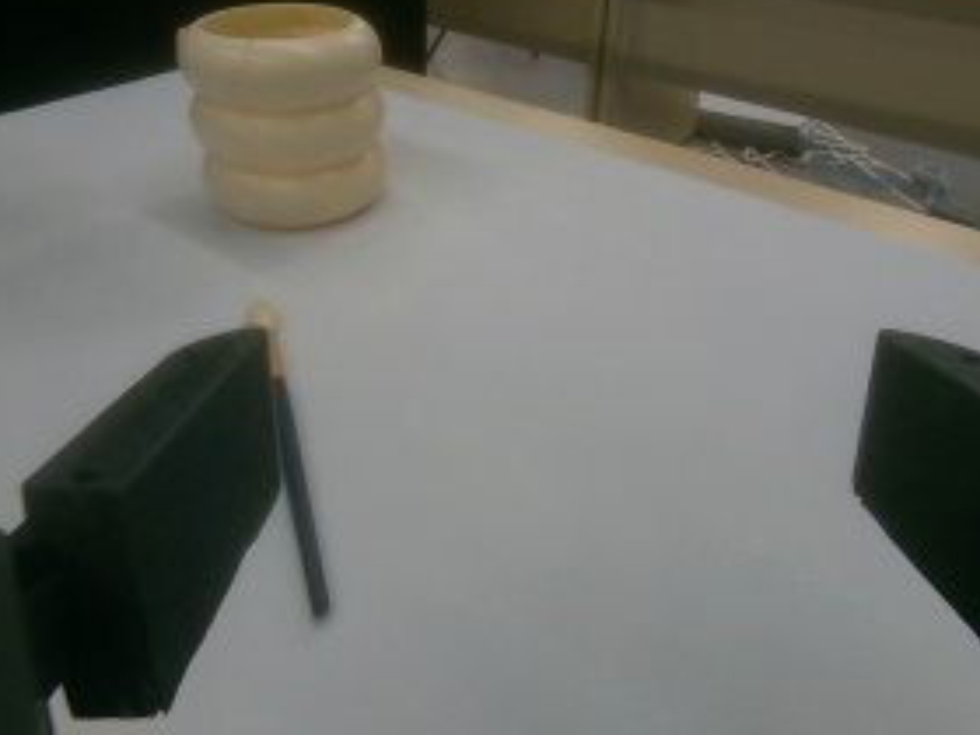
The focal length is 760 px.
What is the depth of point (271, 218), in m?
0.400
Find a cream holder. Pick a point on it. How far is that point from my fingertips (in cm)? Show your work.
Where the fingertips would meet: pixel (555, 373), depth ≈ 11.2 cm
Cream holder: pixel (278, 61), depth ≈ 35.5 cm
Ahead = object depth - fingertip depth = 35.5 - 11.2 = 24.3 cm
Right of the fingertips ≈ -11.0 cm
Down from the fingertips ≈ -12.8 cm
Total distance = sqrt(ahead^2 + right^2 + down^2) = sqrt(24.3^2 + (-11.0)^2 + (-12.8)^2) = 29.6 cm
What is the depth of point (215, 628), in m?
0.214
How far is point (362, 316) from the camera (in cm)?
34.4
